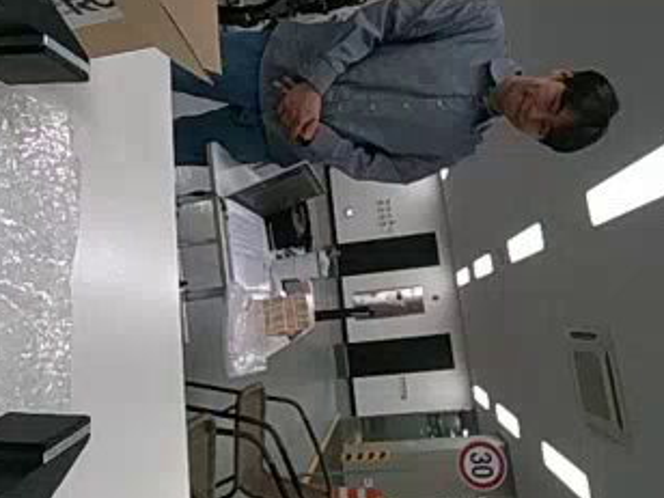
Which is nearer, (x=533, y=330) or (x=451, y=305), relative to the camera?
(x=533, y=330)

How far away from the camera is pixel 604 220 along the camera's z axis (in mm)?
3376

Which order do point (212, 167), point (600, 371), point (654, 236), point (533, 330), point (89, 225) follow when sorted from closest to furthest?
point (89, 225) < point (212, 167) < point (654, 236) < point (600, 371) < point (533, 330)

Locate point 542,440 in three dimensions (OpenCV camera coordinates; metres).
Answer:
(2.390, 2.192, 5.421)

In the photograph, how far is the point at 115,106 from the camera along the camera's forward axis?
52.6 cm

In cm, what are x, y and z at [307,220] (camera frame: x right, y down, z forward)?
(-9.3, -10.3, 172.2)

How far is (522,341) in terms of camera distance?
18.665ft

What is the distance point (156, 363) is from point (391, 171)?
38.50 inches

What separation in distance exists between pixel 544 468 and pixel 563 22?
472.4 cm

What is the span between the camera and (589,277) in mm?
3811

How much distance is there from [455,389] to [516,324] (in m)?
3.51

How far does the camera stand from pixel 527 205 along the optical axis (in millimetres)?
5067

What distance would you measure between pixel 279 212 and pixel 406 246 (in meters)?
7.23

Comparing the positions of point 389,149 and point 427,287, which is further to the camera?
point 427,287

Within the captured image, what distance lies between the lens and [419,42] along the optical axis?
3.875ft

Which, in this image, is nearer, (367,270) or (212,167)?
(212,167)

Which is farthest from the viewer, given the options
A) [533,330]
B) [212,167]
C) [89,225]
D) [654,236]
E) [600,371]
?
[533,330]

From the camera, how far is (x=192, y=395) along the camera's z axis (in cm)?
244.0

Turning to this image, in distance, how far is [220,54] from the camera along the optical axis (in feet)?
3.93

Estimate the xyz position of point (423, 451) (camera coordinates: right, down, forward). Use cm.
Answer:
(142.5, 317.7, 738.9)

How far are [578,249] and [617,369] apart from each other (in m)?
0.99

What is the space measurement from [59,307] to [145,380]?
0.653ft

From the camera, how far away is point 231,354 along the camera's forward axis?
1.08 metres
